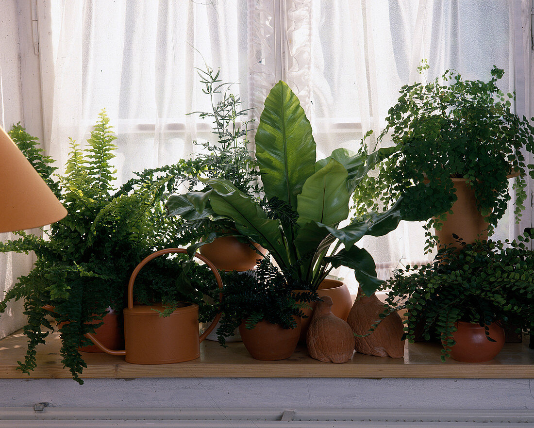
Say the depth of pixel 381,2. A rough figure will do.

183 centimeters

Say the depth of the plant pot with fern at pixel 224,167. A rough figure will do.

170 centimeters

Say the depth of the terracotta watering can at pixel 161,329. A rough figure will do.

153 centimeters

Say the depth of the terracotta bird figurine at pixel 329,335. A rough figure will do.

155 centimeters

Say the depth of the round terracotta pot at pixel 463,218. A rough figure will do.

163 centimeters

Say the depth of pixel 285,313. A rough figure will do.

151 centimeters

